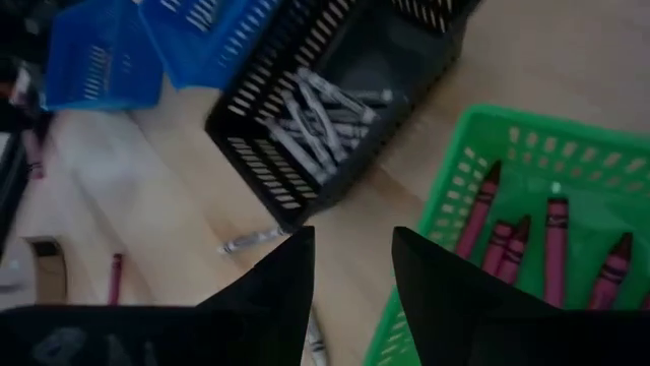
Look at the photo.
### how much further does the gripper need to advance to be level with the green tray at (488, 193)
(A) 29.9 cm
(B) 62.6 cm
(C) 6.8 cm
(D) 14.2 cm
(C)

### how much further does the gripper need to advance to be level with the black tray at (306, 113)
(A) 6.7 cm
(B) 14.6 cm
(B)

### The green tray at (488, 193) — left of the gripper or not?
(A) Yes
(B) No
(B)

### gripper to the black tray at (306, 113): go left or go right?
(A) left
(B) right
(A)

### Vertical offset of the black tray at (306, 113) w.r.t. gripper axis, tool frame.
(A) 2.3 cm down
(B) 2.3 cm up
(B)

